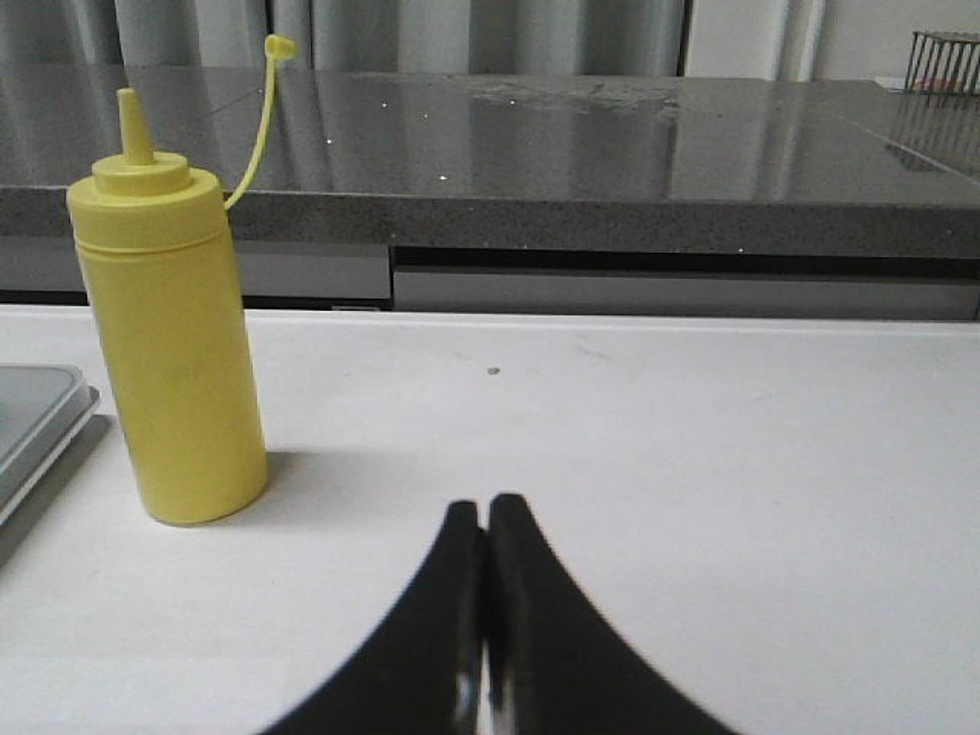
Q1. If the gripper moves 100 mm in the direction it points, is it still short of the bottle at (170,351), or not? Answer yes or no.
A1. Yes

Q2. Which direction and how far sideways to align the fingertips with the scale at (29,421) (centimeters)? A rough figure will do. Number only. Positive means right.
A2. -24

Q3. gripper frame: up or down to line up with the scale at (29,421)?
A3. down

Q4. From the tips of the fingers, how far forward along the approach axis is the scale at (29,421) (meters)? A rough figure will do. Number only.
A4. 0.25

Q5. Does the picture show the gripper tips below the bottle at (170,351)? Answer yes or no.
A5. Yes

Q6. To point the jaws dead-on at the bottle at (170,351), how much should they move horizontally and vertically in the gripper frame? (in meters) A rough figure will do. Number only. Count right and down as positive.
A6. (-0.14, 0.05)

